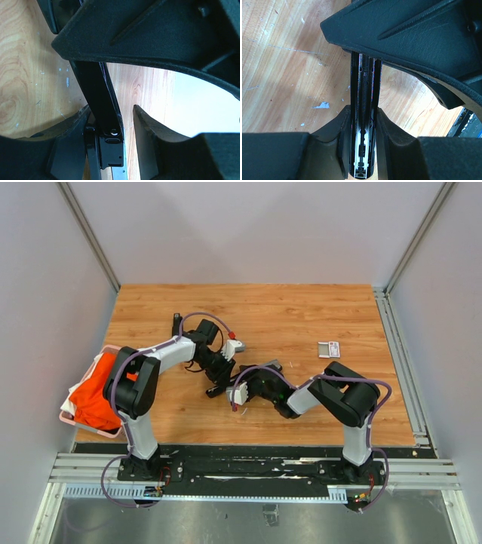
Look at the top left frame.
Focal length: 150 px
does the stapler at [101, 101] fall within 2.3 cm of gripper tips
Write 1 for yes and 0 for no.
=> 0
